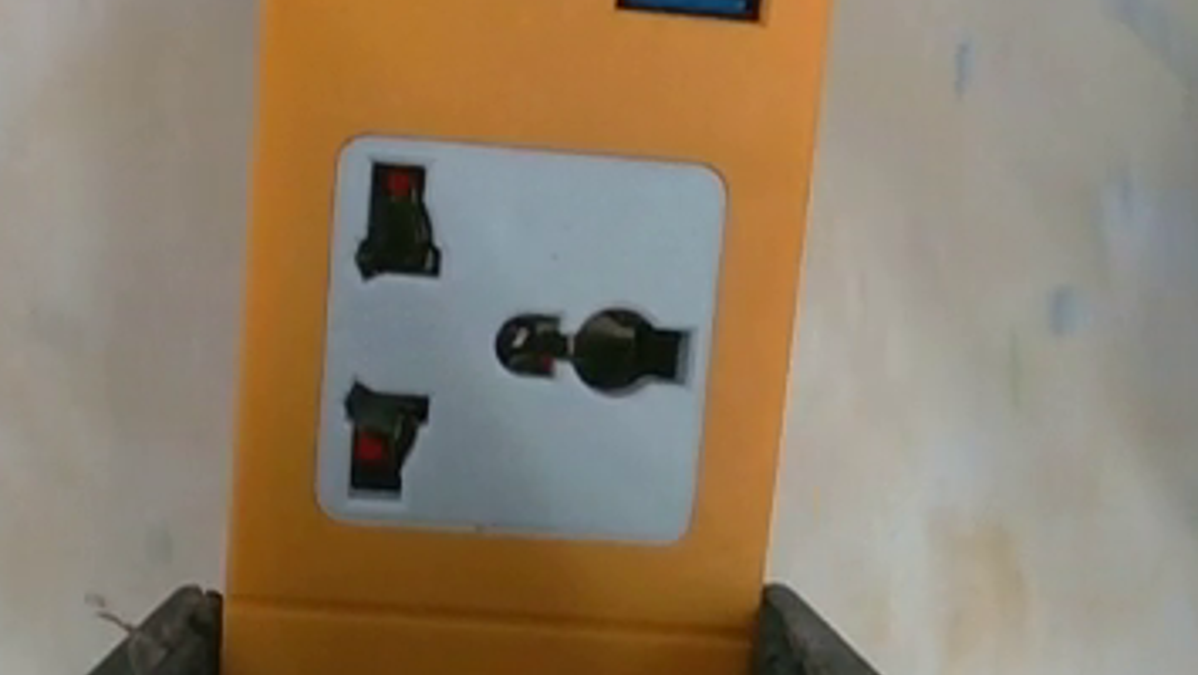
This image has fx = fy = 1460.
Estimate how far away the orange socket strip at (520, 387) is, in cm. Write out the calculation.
Physical size ≈ 4.6 cm
Edge pixels: (245, 369), (781, 404)
Apparent size = √((781 - 245)² + (404 - 369)²) = 537 px
Depth = focal length × physical size / apparent size = 1460 × 4.6 / 537 = 12.5 cm
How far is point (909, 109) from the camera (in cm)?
19.1
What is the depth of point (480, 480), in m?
0.127
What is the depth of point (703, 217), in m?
0.124
